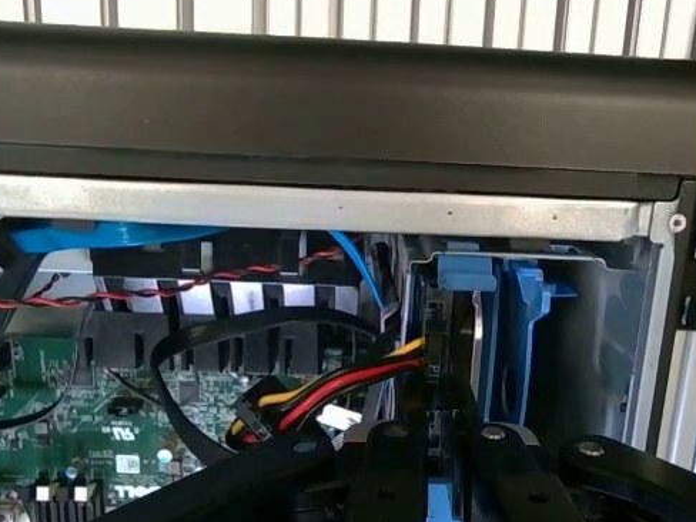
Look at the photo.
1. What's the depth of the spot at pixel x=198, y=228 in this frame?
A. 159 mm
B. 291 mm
A
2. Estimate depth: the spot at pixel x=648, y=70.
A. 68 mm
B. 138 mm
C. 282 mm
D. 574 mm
B
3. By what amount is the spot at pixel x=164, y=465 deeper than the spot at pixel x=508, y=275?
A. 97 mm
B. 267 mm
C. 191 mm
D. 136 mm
D
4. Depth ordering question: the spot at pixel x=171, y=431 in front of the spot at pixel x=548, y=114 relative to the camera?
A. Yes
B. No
B
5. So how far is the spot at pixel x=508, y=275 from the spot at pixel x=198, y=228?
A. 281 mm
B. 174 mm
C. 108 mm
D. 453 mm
C
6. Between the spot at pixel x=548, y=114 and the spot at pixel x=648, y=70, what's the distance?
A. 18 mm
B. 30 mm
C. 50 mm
B
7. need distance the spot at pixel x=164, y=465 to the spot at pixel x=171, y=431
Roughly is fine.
23 mm
